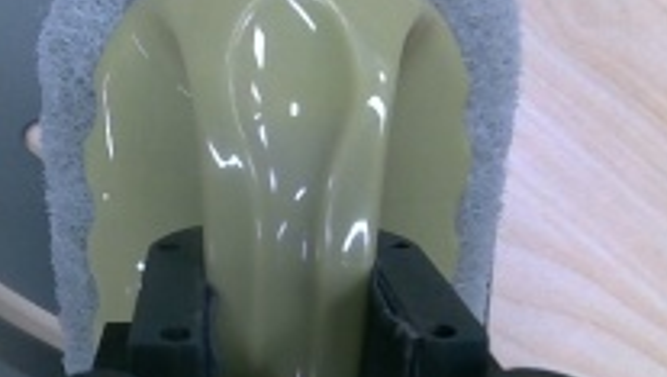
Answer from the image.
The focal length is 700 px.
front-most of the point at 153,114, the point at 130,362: point at 130,362
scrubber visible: True
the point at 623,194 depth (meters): 0.210
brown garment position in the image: No brown garment in view
